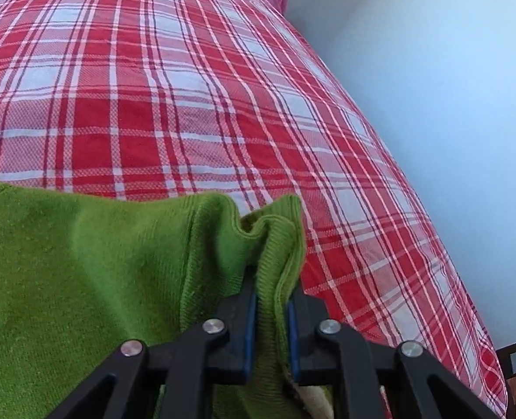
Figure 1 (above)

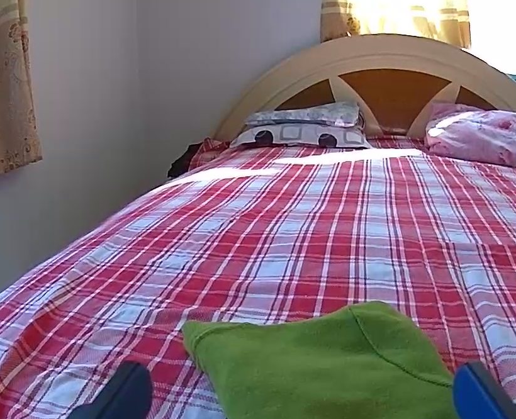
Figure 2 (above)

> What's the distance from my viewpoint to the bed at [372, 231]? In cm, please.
about 69.4 cm
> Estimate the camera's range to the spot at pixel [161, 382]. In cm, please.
about 36.0 cm
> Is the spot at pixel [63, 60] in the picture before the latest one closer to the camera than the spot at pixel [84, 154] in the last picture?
yes
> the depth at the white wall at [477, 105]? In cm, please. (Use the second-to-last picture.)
about 82.9 cm
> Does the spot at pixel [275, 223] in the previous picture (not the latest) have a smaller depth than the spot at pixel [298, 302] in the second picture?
yes
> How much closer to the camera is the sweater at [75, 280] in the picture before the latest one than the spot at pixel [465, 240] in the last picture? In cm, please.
50.8 cm
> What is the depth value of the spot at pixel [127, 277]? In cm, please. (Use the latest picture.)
about 58.2 cm
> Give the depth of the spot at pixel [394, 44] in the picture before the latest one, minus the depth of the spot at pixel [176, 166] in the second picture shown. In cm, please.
-80.1 cm
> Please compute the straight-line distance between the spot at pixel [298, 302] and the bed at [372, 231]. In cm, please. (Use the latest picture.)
about 27.7 cm
